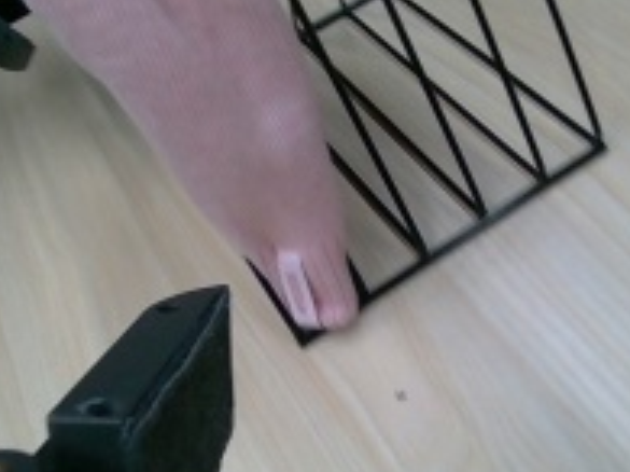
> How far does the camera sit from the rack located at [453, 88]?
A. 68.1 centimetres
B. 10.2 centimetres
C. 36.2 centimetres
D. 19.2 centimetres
C
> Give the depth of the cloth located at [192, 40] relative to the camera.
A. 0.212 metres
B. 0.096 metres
A
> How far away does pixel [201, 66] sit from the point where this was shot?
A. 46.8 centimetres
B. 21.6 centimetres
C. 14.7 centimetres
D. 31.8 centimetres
B
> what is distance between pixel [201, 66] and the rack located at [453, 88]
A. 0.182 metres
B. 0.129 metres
A
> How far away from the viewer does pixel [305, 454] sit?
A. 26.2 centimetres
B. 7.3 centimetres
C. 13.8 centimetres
A
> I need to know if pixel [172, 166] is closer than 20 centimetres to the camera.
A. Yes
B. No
B
